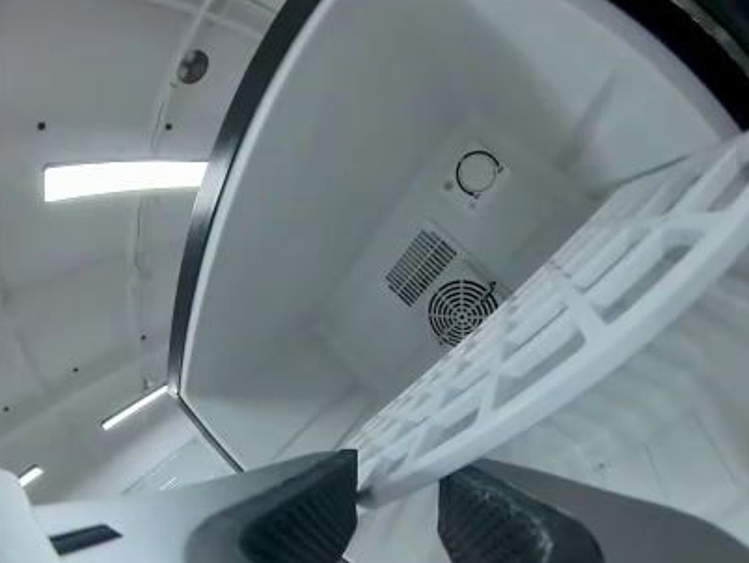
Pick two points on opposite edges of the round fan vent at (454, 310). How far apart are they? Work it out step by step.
Actual span ≈ 7.7 cm
Edge pixels: (432, 331), (481, 286)
Span in pixels = √((481 − 432)² + (331 − 286)²) = 67 px
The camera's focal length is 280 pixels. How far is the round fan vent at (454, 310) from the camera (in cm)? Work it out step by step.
Depth = focal length × actual span / span in pixels = 280 × 7.7 / 67 = 32.2 cm
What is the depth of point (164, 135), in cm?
157.8
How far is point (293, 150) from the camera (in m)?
0.133
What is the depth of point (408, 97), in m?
0.167
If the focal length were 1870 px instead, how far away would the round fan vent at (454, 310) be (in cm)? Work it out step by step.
Depth = focal length × actual span / span in pixels = 1870 × 7.7 / 67 = 214.9 cm
